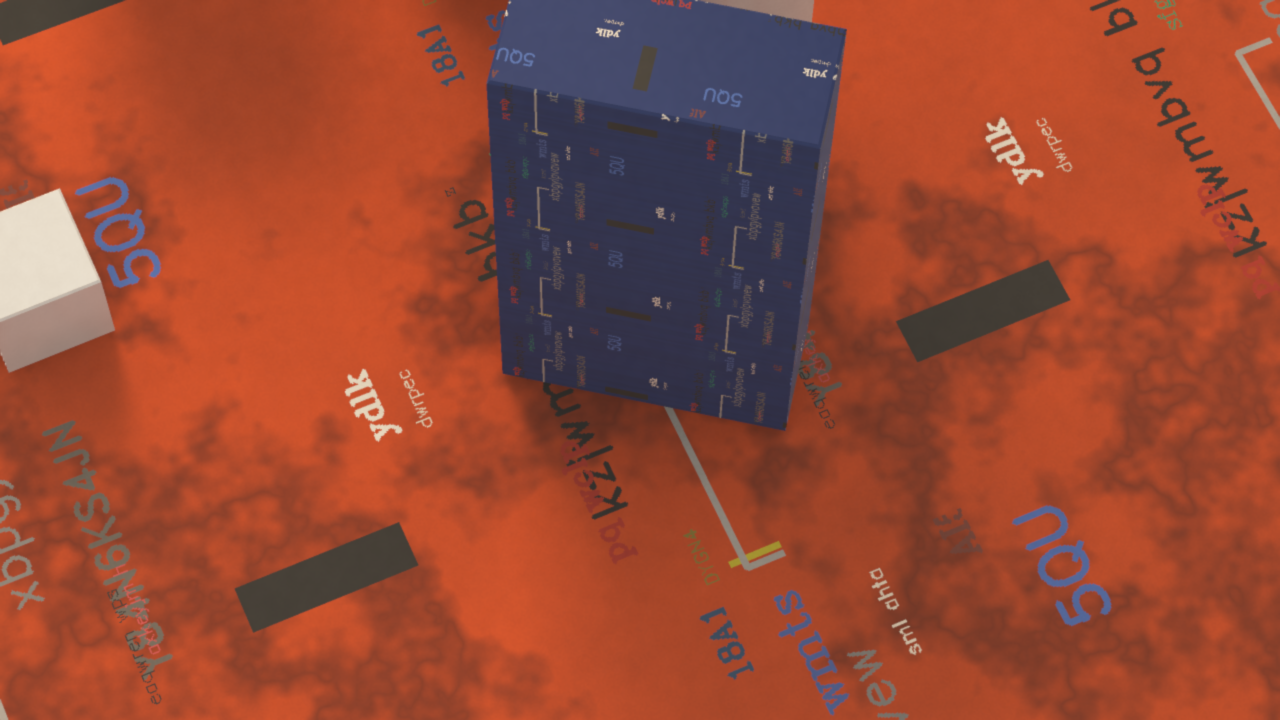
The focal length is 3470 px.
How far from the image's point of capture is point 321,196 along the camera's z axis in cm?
111.8

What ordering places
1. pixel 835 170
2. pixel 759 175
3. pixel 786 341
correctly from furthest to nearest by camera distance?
pixel 835 170, pixel 786 341, pixel 759 175

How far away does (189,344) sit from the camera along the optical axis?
109.5cm

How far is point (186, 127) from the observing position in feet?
3.70

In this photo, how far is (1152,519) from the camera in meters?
1.07

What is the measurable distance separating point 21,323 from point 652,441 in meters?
0.20

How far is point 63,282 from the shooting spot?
1064 mm

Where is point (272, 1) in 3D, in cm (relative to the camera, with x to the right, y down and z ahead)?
(-12.2, -11.9, 114.9)

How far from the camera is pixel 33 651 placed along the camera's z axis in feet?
3.45

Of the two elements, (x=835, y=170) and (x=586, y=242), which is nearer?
(x=586, y=242)

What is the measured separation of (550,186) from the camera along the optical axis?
97.0 cm

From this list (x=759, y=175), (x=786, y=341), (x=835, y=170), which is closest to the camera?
(x=759, y=175)

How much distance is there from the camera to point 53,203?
107.6 cm

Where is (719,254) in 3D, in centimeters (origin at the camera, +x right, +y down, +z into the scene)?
(2.3, -3.0, 98.6)

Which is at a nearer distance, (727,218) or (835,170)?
(727,218)

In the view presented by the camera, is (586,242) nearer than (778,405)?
Yes

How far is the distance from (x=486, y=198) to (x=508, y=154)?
161mm

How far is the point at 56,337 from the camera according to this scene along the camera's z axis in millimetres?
1083

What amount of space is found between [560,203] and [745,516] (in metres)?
0.14

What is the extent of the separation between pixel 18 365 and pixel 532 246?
18.6 centimetres

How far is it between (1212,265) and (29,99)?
1.270ft

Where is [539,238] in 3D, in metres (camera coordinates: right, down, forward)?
(-0.029, -0.035, 1.001)

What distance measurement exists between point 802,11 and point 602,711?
225 mm
